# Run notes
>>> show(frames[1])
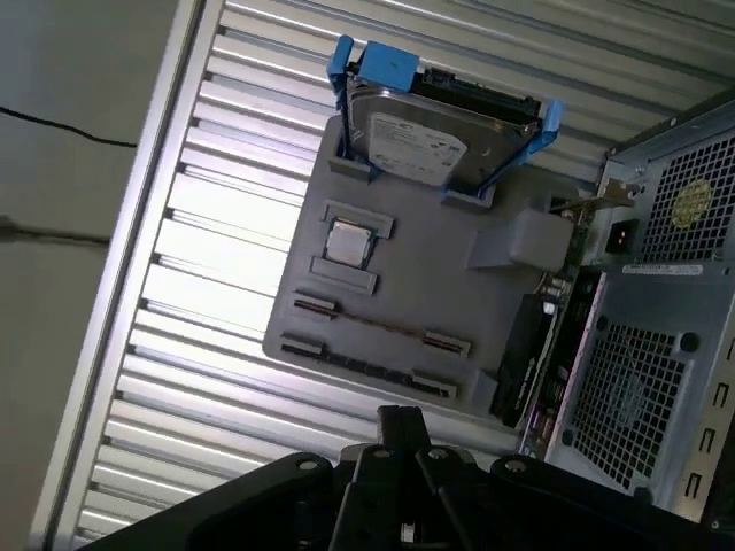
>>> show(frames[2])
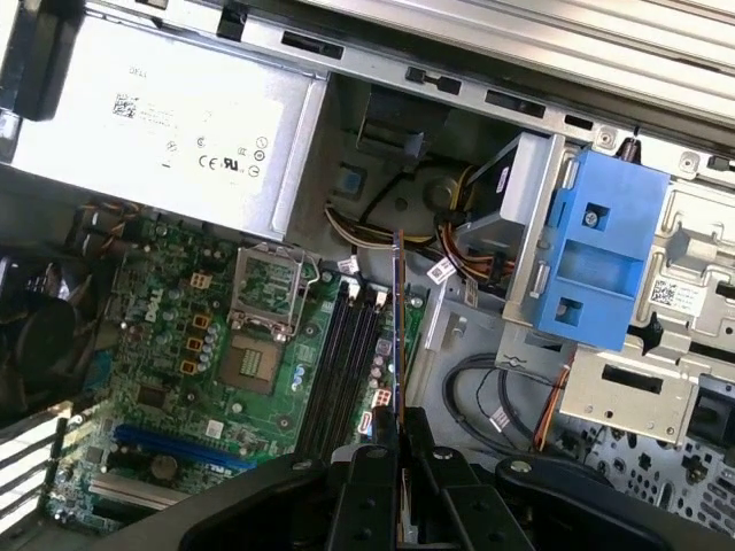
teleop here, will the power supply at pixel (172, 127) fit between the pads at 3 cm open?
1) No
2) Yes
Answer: 1)
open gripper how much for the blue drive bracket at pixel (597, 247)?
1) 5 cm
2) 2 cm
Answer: 1)
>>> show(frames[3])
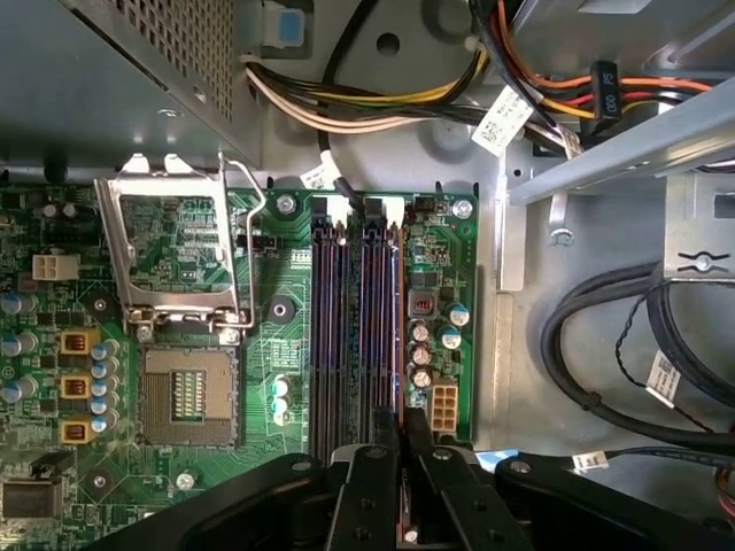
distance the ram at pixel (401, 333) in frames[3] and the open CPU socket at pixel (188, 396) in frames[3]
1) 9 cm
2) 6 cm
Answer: 1)
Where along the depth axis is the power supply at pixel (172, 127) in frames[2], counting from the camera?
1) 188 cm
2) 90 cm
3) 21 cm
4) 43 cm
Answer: 3)
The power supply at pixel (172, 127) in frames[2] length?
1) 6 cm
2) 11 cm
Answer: 2)
